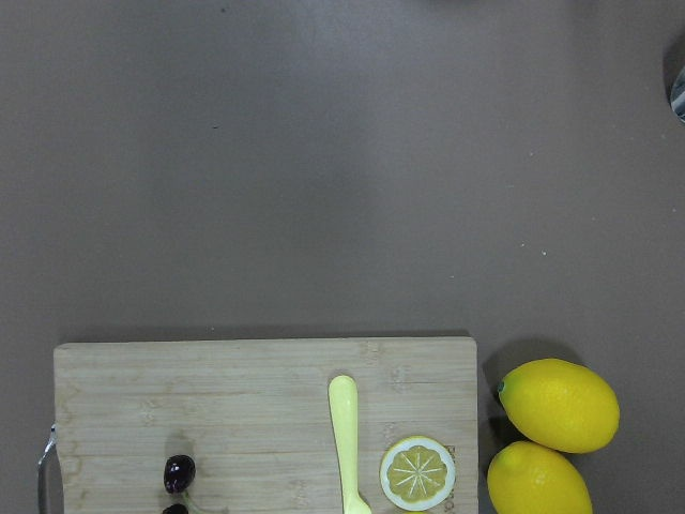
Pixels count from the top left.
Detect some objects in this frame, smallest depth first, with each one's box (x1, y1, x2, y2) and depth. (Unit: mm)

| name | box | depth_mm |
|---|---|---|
| yellow lemon | [498, 359, 620, 453] | 359 |
| yellow lemon | [487, 441, 593, 514] | 366 |
| dark cherry | [164, 455, 196, 494] | 367 |
| light green plastic spoon | [329, 375, 371, 514] | 385 |
| wooden cutting board | [55, 337, 477, 514] | 389 |
| lemon slice | [380, 436, 456, 511] | 391 |
| shiny metal object | [37, 424, 57, 514] | 396 |

